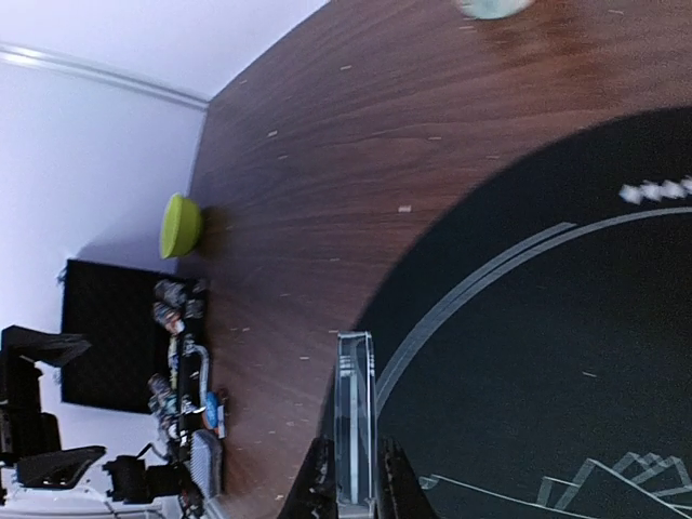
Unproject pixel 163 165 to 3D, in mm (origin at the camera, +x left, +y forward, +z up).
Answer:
(409, 718, 198)

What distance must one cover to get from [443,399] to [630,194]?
0.499ft

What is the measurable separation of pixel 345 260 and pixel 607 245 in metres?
0.193

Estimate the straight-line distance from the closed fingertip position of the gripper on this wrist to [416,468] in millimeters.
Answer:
145

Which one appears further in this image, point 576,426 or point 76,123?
point 76,123

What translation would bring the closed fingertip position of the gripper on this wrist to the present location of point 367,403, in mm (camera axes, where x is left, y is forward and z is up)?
(-3, 2, 15)

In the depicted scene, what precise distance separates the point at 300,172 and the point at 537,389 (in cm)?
29.3

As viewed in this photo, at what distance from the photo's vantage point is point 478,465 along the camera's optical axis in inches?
6.90

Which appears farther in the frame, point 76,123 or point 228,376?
point 76,123

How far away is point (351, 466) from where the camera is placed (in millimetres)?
75

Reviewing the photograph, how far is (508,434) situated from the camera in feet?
0.548

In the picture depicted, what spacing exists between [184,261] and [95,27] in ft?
1.550

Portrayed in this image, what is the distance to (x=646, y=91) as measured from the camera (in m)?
0.131

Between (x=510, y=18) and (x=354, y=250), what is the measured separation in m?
0.208

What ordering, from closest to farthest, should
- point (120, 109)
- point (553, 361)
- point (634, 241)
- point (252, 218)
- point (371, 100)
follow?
point (634, 241) < point (553, 361) < point (371, 100) < point (252, 218) < point (120, 109)

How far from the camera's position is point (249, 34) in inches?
19.15

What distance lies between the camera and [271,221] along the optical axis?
395 millimetres

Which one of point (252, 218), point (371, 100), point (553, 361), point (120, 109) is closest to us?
point (553, 361)

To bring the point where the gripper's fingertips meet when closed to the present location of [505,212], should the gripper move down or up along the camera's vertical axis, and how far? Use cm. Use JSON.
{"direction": "up", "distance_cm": 7.9}

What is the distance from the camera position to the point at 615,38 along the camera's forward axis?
0.142 metres

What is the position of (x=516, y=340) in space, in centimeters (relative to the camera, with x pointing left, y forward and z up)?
(-8.6, 17.5, -4.3)

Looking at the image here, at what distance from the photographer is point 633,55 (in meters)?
0.135

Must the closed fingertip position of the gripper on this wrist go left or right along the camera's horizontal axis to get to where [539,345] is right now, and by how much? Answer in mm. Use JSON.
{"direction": "right", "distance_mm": 93}

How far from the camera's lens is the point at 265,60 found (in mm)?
502

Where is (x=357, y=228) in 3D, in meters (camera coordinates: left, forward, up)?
(-0.005, 0.285, 0.022)

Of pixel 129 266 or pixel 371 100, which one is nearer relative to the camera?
pixel 371 100

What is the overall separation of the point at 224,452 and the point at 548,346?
1.431ft
